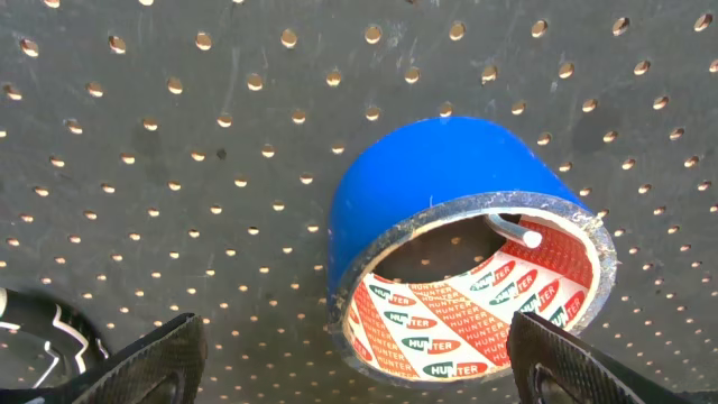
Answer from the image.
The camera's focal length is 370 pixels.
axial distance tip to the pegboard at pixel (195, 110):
5.7 cm
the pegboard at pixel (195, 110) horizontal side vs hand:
left
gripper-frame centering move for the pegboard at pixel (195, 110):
left by 5.9 cm, then up by 4.2 cm
